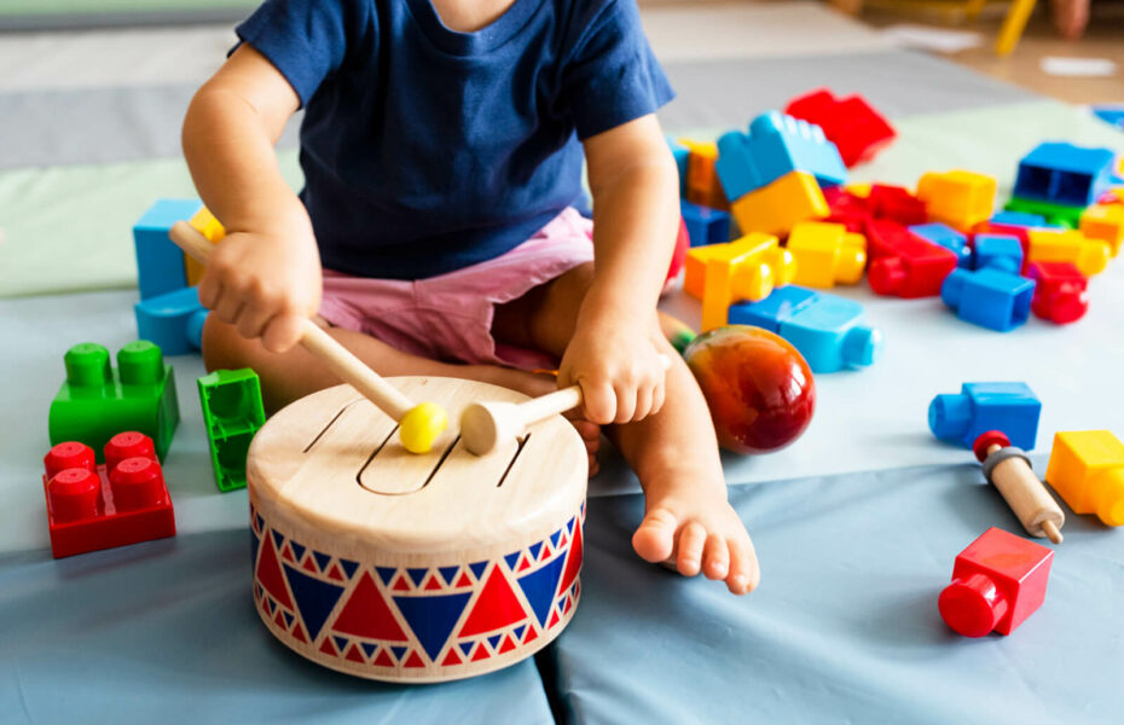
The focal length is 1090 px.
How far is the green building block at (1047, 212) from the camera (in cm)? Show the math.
Opposite edges: (1004, 206), (1080, 218)
Actual size ≈ 9.2 cm
Apparent size = √((1080 − 1004)² + (218 − 206)²) = 77 px
Distance = focal length × actual size ÷ apparent size = 1090 × 9.2 ÷ 77 = 130.2 cm
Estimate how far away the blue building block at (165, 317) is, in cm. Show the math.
Opposite edges: (134, 313), (206, 313)
Actual size ≈ 6.3 cm
Apparent size = 206 − 134 = 72 px
Distance = focal length × actual size ÷ apparent size = 1090 × 6.3 ÷ 72 = 95.4 cm
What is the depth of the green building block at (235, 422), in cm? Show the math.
Opposite edges: (222, 369), (242, 488)
Actual size ≈ 8.4 cm
Apparent size = √((242 − 222)² + (488 − 369)²) = 121 px
Distance = focal length × actual size ÷ apparent size = 1090 × 8.4 ÷ 121 = 75.7 cm
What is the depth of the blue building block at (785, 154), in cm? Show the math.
Opposite edges: (715, 166), (836, 146)
Actual size ≈ 13.6 cm
Apparent size = √((836 − 715)² + (166 − 146)²) = 123 px
Distance = focal length × actual size ÷ apparent size = 1090 × 13.6 ÷ 123 = 120.5 cm
